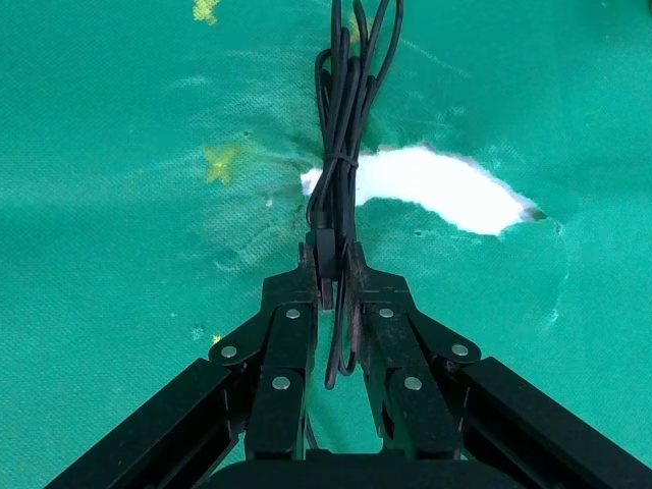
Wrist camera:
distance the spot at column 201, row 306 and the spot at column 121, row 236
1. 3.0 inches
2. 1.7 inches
2. 1.7 inches
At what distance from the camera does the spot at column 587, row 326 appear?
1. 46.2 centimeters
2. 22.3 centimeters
2. 22.3 centimeters
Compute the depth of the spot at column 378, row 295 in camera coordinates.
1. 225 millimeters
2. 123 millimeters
2. 123 millimeters
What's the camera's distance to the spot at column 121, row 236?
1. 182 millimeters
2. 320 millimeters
1. 182 millimeters
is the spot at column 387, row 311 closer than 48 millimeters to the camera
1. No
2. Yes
1. No
